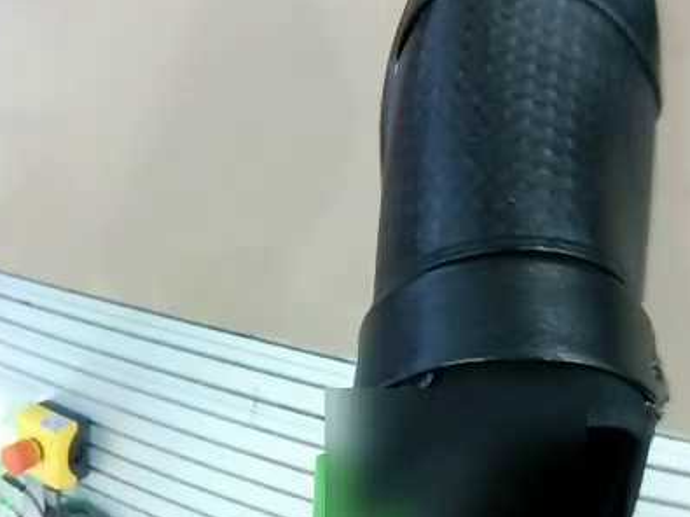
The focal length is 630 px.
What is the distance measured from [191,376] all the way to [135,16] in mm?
355

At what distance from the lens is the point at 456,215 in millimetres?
118

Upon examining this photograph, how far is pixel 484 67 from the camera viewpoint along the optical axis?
129mm

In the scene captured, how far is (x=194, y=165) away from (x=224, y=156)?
0.98 inches

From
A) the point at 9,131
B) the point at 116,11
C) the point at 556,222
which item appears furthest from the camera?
the point at 9,131

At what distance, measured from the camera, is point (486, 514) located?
9.2 cm

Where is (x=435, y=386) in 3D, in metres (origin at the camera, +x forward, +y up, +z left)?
(0.105, -0.021, -0.015)

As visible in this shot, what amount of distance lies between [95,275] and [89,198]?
6.1 centimetres

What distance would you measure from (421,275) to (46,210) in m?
0.462

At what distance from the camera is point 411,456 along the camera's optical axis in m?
0.098

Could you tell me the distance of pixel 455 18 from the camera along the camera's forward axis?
0.442 ft

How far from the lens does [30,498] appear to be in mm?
697

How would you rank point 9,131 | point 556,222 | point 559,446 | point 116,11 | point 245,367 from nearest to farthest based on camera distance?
point 559,446
point 556,222
point 116,11
point 9,131
point 245,367

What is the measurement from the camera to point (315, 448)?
0.581 meters

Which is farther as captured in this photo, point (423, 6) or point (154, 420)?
point (154, 420)

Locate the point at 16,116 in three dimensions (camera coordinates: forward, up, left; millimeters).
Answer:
(497, 129, 286)

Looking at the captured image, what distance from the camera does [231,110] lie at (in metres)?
0.421

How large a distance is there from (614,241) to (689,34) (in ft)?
0.902

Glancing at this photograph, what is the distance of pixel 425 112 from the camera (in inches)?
5.13

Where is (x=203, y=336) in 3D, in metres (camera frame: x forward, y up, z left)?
(0.614, -0.076, 0.140)

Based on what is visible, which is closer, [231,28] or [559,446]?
[559,446]

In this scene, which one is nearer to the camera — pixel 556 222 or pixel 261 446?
pixel 556 222
